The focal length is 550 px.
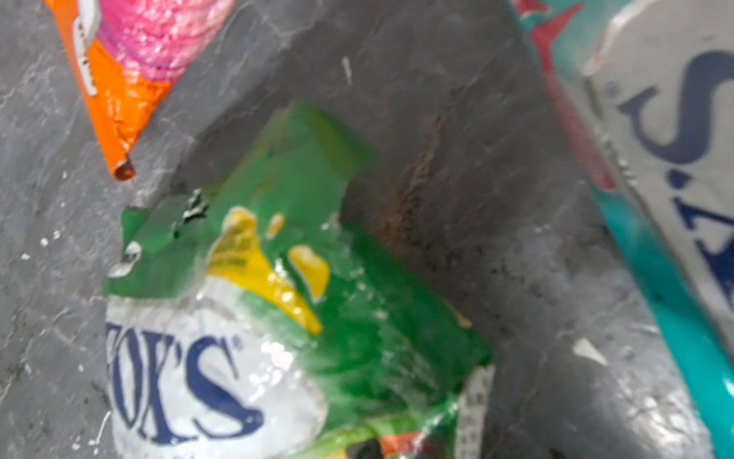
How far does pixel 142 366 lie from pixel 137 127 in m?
0.061

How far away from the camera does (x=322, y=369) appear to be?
101 mm

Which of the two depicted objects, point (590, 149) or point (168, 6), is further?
point (168, 6)

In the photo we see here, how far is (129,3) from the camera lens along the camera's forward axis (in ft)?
0.414

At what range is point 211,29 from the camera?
0.431 ft

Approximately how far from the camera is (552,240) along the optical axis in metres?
0.121

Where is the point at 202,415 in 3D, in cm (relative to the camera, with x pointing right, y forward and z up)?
(-2.8, 11.0, -3.0)

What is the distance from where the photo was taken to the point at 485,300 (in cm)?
13.5

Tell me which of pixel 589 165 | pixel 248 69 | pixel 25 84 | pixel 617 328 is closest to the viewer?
pixel 589 165

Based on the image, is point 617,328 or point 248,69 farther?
point 248,69

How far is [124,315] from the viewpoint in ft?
0.416

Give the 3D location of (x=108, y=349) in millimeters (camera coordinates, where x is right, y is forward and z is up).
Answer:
(-53, 132, -23)

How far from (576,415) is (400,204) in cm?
6.4

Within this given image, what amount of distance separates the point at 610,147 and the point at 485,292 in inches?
2.16

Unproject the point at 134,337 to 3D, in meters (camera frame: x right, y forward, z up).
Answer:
(-0.044, 0.121, -0.019)

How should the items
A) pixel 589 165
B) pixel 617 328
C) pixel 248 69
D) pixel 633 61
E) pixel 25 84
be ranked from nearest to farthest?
pixel 633 61, pixel 589 165, pixel 617 328, pixel 248 69, pixel 25 84

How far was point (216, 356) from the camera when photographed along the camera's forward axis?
106mm

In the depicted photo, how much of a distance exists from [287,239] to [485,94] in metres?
0.054

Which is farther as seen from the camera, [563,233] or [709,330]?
[563,233]

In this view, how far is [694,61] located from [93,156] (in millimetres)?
176

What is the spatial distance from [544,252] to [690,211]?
0.043 meters

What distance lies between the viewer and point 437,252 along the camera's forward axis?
13.7 centimetres

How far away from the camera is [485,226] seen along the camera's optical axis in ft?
0.422
